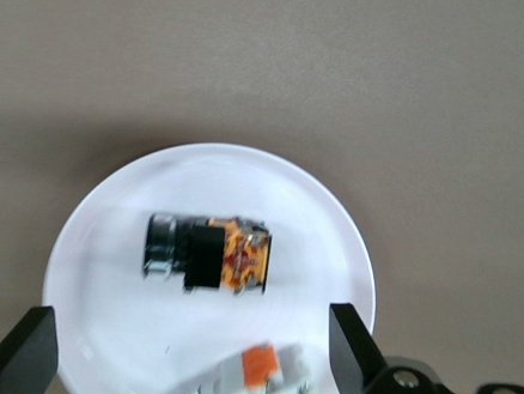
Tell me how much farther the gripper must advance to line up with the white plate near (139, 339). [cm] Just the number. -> 10.2
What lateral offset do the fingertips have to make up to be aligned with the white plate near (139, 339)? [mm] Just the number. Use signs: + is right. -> -37
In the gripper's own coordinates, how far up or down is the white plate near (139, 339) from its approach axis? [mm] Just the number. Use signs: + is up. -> -67
